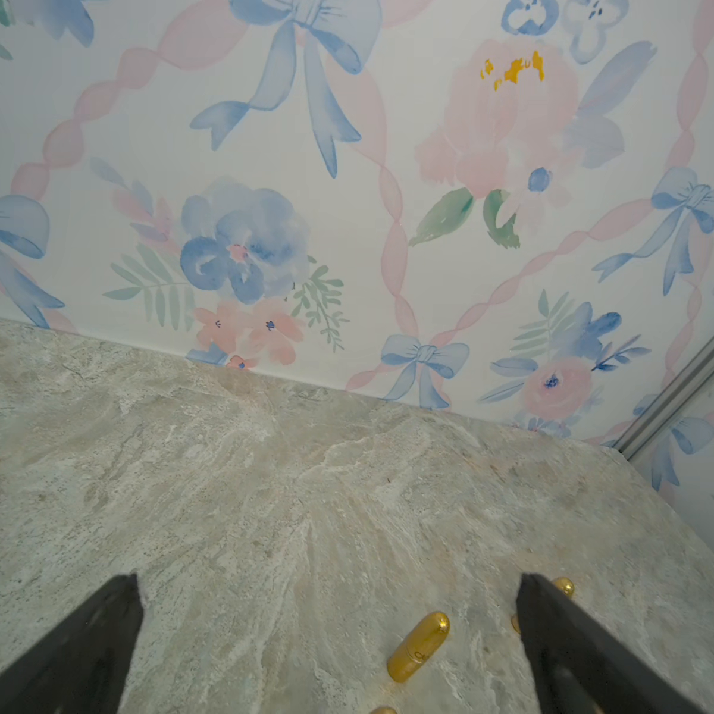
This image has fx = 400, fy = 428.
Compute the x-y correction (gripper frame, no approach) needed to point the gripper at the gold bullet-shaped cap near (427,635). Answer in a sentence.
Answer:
To line the gripper up with the gold bullet-shaped cap near (427,635) in its own frame, it should move 0.067 m to the right and 0.195 m down.
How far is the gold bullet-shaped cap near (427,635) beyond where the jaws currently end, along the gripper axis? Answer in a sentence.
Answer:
The gold bullet-shaped cap near (427,635) lies ahead of the gripper tips, along the gripper axis, by 0.104 m.
